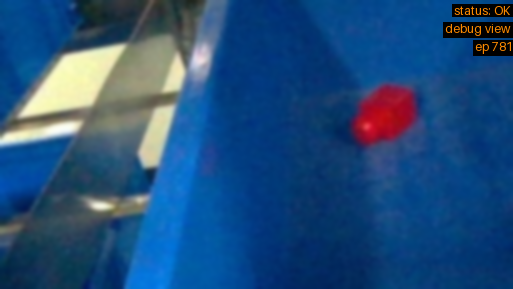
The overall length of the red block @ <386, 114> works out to 6 centimeters.
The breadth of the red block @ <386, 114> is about 5 centimeters.
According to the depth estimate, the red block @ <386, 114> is 60 centimeters from the camera.
